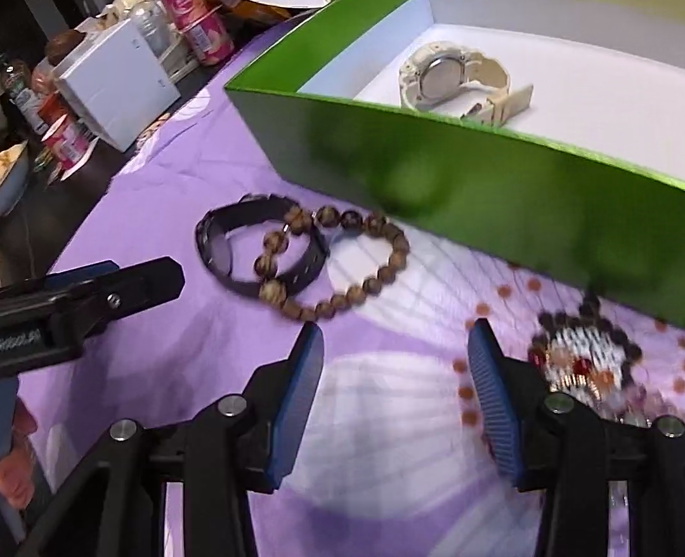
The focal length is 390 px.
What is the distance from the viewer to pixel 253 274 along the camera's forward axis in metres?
0.206

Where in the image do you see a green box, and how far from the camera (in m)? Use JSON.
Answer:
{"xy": [531, 200], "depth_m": 0.113}

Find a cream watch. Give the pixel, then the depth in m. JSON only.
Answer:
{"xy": [455, 79], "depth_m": 0.206}

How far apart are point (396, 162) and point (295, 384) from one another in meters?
0.092

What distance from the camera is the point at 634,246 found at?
0.097 meters

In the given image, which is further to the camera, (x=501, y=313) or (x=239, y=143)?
(x=239, y=143)

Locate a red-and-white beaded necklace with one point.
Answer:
[588,365]

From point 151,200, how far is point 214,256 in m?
0.140

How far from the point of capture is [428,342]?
0.504 feet

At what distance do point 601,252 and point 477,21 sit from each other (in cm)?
24.5

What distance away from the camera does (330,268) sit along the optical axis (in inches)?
7.48

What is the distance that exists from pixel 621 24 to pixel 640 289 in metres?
0.204

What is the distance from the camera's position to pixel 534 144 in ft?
0.303

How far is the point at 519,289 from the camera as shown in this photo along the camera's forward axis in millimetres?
149

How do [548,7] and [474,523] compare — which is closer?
[474,523]

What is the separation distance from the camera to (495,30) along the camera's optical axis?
247 millimetres

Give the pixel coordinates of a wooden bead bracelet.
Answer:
(340, 263)

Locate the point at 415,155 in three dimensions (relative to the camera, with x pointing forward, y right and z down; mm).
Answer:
(133, 25, -44)

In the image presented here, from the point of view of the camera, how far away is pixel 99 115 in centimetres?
33.8

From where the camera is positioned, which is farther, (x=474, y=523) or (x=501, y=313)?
(x=501, y=313)

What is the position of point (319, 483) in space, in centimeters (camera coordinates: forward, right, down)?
(14.1, -1.2, 8.2)
